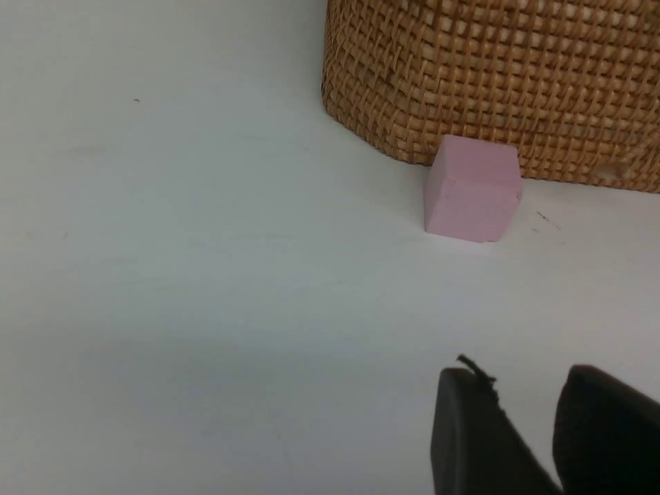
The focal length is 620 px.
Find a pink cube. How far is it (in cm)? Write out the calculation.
Location: (473, 189)
Opposite edges: (464, 239), (482, 141)
Apparent size = √((482 - 464)² + (239 - 141)²) = 100 px
Real size ≈ 4.8 cm
Distance = focal length × real size / apparent size = 620 × 4.8 / 100 = 29.8 cm
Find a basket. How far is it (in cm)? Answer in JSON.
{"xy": [524, 68], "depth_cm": 28.9}
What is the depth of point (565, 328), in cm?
28.1
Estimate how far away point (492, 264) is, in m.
0.30
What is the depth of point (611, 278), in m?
0.31
